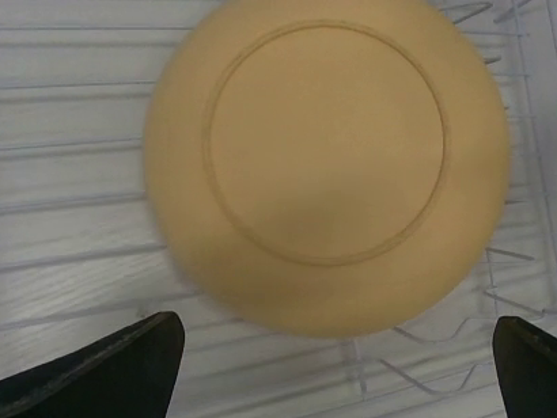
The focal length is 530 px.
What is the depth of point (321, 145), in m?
0.252
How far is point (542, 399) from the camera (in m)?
0.112
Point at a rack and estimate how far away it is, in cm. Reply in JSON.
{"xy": [53, 38], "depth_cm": 29.0}
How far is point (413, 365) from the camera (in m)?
0.360
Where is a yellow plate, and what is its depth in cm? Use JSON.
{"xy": [328, 147], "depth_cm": 25.3}
